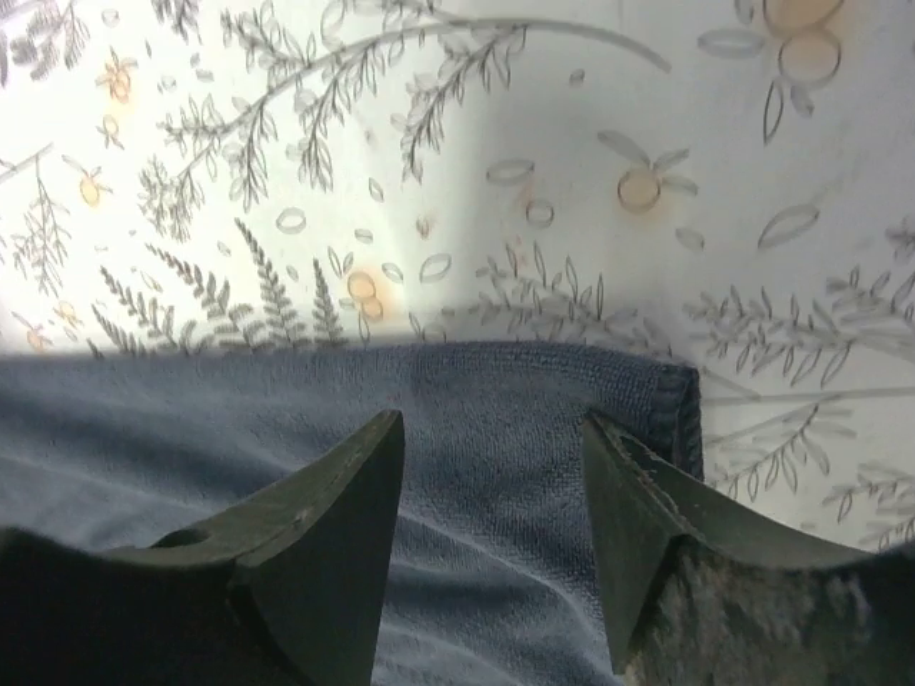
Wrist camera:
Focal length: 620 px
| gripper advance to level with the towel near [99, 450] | 0.051 metres |
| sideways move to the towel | left by 0.168 metres |
